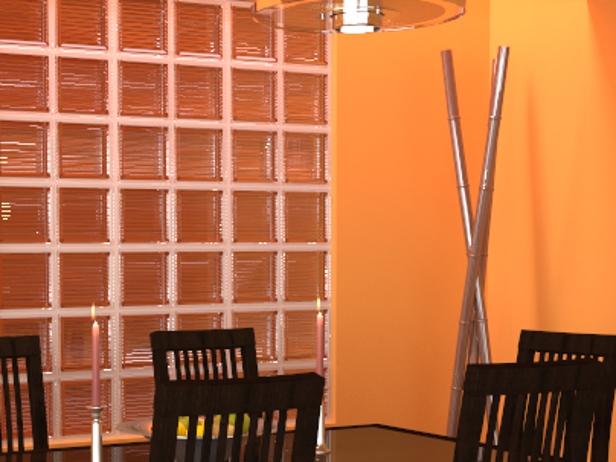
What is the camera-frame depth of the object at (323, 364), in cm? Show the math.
Opposite edges: (321, 298), (320, 451)
Actual size across the view ≈ 31.6 cm
Size in pixels = √((321 − 320)² + (451 − 298)²) = 153 px
Focal length ≈ 1350 px
Distance from the camera = focal length × actual size / size in pixels = 1350 × 31.6 / 153 = 278.8 cm
